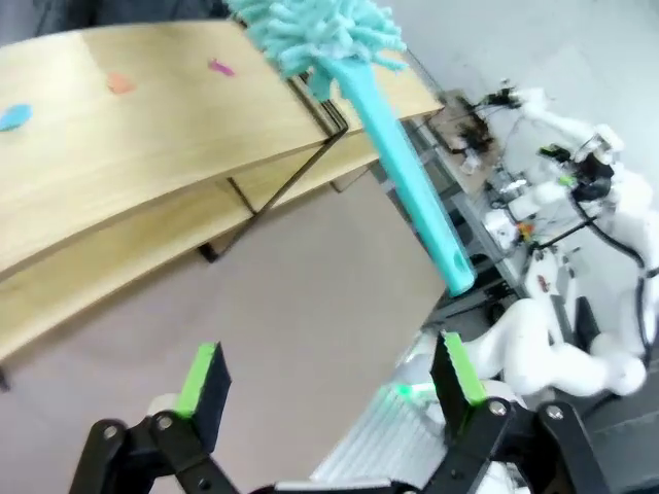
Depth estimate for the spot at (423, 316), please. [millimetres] 938
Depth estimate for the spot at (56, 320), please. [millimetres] 297
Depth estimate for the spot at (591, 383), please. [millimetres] 758
